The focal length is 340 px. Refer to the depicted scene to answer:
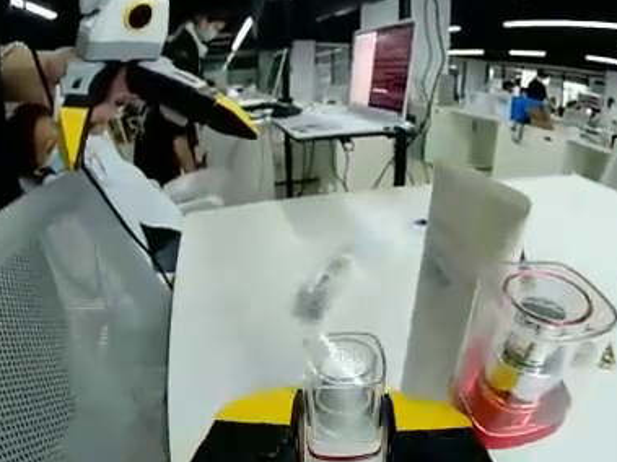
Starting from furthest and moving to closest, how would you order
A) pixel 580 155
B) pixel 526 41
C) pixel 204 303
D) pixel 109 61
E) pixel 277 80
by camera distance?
1. pixel 526 41
2. pixel 580 155
3. pixel 277 80
4. pixel 204 303
5. pixel 109 61

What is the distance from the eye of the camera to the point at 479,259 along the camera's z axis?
10.7 cm

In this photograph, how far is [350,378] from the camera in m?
0.098

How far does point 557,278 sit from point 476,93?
3886 mm

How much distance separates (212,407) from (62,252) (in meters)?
0.184

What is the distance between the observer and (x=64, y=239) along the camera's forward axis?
255 millimetres

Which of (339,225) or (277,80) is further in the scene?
(277,80)

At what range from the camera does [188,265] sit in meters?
0.443

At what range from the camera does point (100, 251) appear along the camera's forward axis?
30.1 cm

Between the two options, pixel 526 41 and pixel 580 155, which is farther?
pixel 526 41

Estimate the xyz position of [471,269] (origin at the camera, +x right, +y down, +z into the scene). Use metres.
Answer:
(0.057, 0.014, 0.111)

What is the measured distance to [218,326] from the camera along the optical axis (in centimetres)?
32.7

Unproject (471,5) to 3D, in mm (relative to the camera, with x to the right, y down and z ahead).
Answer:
(2513, -3707, 4236)

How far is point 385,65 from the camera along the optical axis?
75.8 cm

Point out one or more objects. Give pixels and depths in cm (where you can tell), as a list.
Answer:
- red-based clear-capped jar [529,361]
- tall white upright tube [459,275]: 11.8 cm
- small clear silver-capped bottle [344,433]

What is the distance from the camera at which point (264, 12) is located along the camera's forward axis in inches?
64.23

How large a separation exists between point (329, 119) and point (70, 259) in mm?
681

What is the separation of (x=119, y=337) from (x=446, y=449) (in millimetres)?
303
